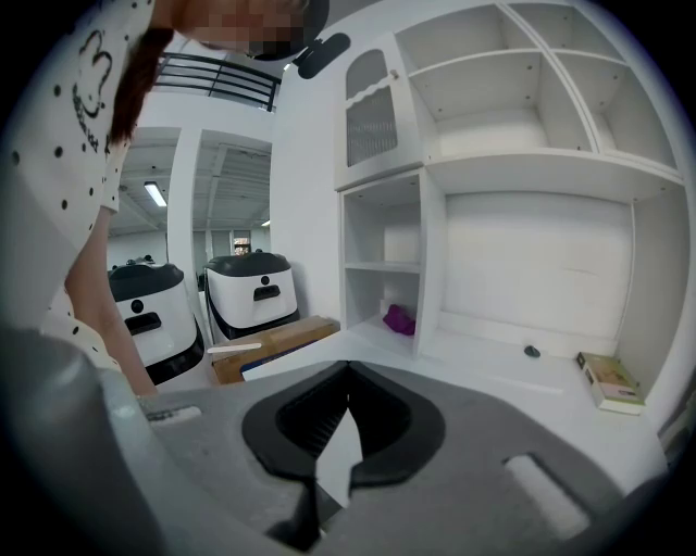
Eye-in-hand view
Between the surface at (497, 325) and the surface at (259, 164), the more distant from the lens is the surface at (259, 164).
The actual distance between the surface at (233, 276) and the surface at (344, 310) is close to 0.634 m.
Relative to the camera, the surface at (298, 258) sits at a depth of 1.220 m.
The straight-line distance between the surface at (497, 325) and the surface at (298, 258) is 1.226 m.
Behind the surface at (347, 320), at a greater camera distance, sits the surface at (225, 319), by 0.176 m.
In this photo, of the surface at (233, 276) and the surface at (344, 310), the more distant one is the surface at (233, 276).
